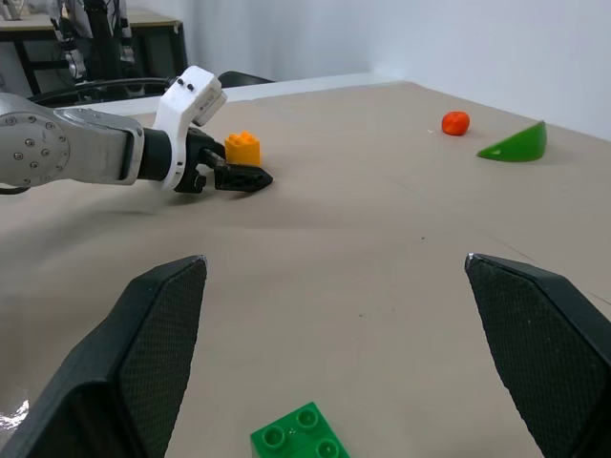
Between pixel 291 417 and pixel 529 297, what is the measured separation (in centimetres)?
12.0

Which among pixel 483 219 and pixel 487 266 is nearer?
pixel 487 266

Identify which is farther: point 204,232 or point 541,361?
point 204,232

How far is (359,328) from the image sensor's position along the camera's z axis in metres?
0.245

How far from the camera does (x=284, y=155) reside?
484mm

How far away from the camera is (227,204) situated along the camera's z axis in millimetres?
377

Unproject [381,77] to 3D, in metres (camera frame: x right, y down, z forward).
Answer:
(0.182, -0.353, 0.888)

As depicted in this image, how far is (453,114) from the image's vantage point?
1.876ft

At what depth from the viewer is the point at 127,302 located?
0.069 m

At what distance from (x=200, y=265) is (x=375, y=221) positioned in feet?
0.920

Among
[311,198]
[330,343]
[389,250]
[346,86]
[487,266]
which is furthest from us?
[346,86]

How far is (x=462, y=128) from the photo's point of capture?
1.871ft

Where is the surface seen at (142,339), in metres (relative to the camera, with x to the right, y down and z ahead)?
(-0.027, 0.019, 0.063)

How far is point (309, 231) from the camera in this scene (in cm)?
34.2

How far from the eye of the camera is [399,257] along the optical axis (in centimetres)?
31.2

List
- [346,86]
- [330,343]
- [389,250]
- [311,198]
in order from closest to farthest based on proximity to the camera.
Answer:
[330,343]
[389,250]
[311,198]
[346,86]

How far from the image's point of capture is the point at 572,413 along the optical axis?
64 millimetres

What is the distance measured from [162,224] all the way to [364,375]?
0.224m

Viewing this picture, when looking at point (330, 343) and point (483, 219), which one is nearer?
point (330, 343)

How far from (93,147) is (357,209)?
23.9 centimetres

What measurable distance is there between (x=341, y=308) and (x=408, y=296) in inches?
2.01

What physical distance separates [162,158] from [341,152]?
241 mm

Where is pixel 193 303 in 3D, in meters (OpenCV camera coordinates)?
(-0.026, 0.018, 0.088)
